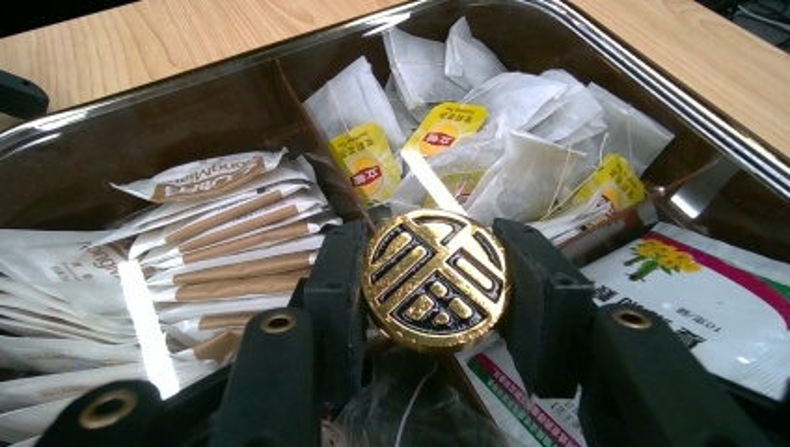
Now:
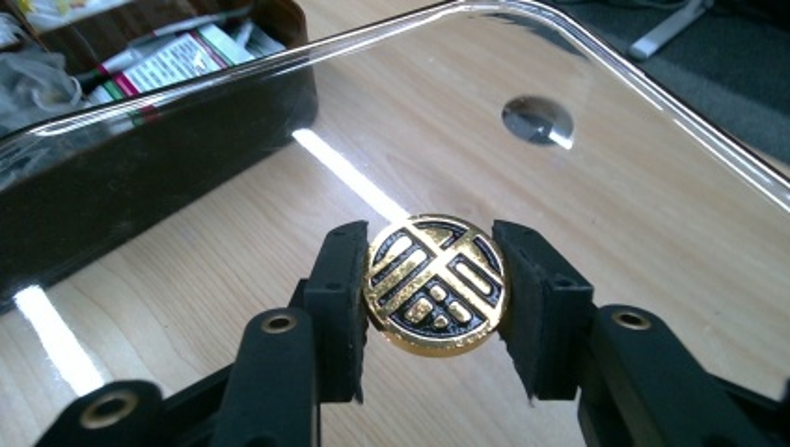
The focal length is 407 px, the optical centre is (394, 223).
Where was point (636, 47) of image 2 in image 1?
out of view
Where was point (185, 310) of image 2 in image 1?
out of view
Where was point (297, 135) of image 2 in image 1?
out of view
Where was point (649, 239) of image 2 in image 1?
out of view
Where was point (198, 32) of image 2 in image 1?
out of view
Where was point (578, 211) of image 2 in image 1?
out of view
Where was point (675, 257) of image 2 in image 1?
out of view
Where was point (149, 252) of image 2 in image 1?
out of view
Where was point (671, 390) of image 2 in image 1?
on the gripper
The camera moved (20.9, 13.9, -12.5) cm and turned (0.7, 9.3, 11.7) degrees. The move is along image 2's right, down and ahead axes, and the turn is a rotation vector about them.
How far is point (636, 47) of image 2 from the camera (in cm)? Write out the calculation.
In image 1: out of view, so can't triangulate
Estimated depth: about 137.8 cm
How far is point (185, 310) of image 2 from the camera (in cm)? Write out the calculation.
In image 1: out of view, so can't triangulate
Estimated depth: about 20.5 cm
